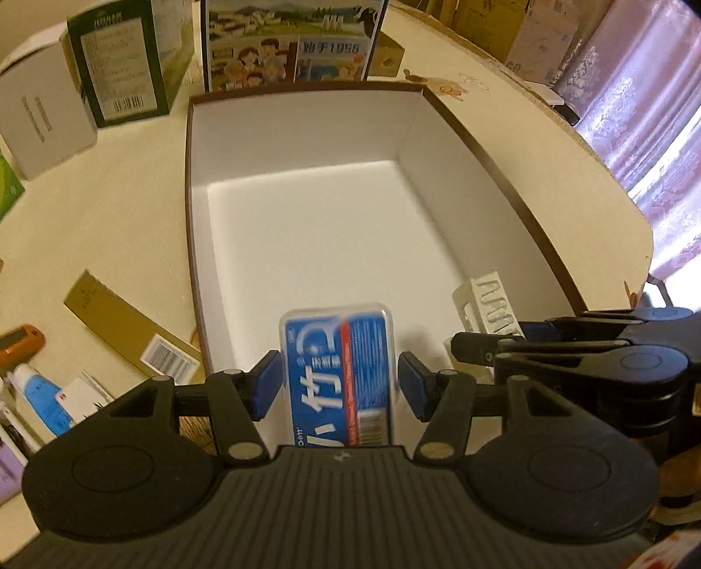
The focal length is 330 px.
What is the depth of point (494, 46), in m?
0.767
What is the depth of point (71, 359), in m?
0.221
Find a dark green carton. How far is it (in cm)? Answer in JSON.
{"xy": [127, 66], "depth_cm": 30.0}
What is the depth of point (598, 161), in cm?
59.9
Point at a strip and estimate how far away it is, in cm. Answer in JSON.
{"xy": [488, 298], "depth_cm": 18.6}
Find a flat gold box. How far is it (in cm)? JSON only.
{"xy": [127, 328], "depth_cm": 19.3}
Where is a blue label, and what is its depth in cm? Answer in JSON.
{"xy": [338, 372], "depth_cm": 14.3}
